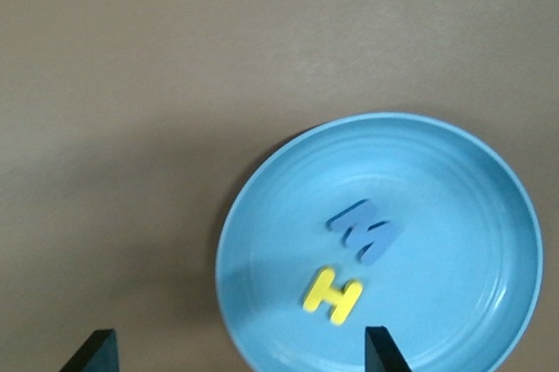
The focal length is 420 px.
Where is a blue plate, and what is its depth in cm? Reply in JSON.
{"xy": [484, 244], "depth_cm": 26.9}
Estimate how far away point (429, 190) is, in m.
0.266
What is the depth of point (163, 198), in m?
0.272
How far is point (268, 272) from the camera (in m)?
0.275
